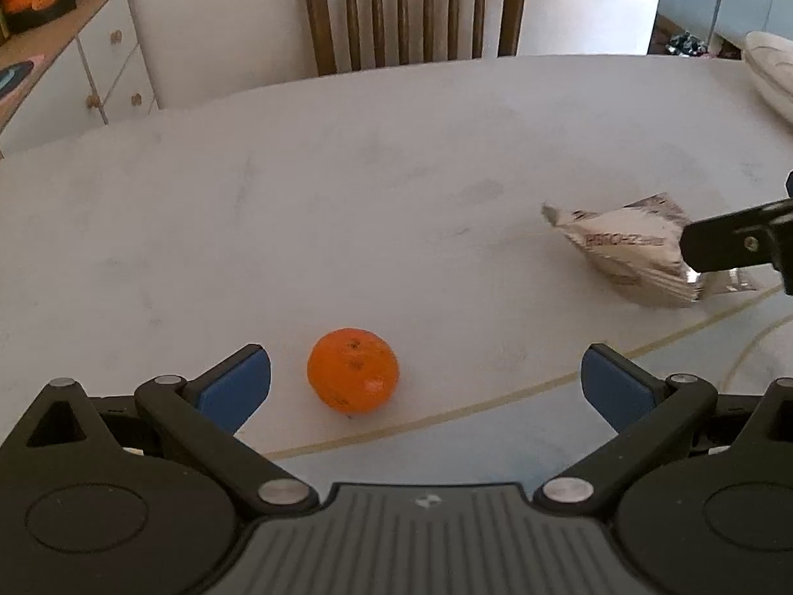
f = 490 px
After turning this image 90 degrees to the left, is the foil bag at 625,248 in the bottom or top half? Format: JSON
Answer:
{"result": "top"}
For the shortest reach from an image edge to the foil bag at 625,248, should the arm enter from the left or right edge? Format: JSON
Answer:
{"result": "right"}
